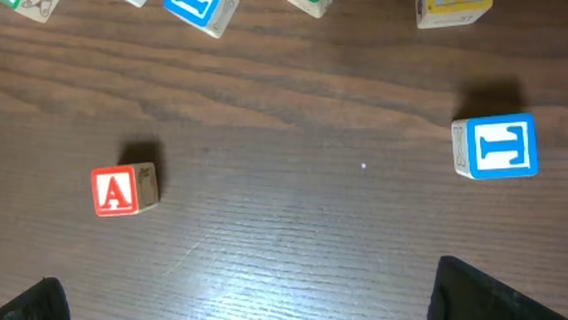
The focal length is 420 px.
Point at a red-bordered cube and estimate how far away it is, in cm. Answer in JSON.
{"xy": [126, 184], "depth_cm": 25.2}
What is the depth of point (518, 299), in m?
0.071
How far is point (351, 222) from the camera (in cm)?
25.0
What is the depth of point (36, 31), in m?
0.298
